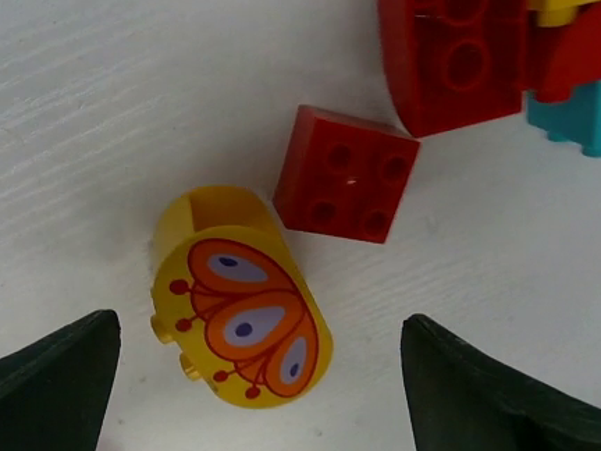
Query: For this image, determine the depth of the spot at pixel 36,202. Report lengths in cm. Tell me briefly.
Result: 15.0 centimetres from the camera.
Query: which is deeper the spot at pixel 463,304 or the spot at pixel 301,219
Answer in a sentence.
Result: The spot at pixel 463,304 lies farther out.
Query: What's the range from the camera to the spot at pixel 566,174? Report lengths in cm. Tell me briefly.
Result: 19.2 centimetres or so.
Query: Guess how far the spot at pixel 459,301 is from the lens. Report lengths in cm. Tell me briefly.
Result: About 20.3 centimetres.
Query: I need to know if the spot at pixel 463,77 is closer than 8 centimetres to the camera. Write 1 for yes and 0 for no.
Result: 0
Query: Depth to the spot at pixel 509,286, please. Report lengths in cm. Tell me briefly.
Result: Close to 20.6 centimetres.
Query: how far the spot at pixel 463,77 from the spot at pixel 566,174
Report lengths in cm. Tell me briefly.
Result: Around 6.9 centimetres.
